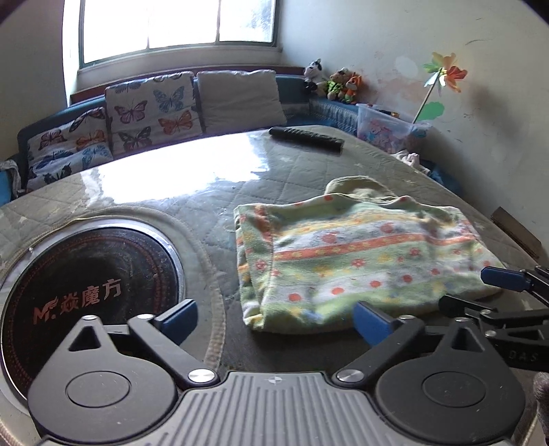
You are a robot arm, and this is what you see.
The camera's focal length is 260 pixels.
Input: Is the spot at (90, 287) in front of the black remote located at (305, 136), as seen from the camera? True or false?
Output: true
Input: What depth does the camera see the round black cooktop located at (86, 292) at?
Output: Roughly 19.7 cm.
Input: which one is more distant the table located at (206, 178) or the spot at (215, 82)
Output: The farther one is the spot at (215, 82).
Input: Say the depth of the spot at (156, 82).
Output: Approximately 125.9 cm.
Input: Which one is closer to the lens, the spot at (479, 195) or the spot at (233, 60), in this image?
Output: The spot at (479, 195) is nearer the lens.
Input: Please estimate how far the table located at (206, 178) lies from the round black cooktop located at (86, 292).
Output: The distance is about 23.7 cm.
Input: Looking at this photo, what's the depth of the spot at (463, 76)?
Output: That's 85.4 cm.
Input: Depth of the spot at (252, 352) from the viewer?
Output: 17.2 cm from the camera.
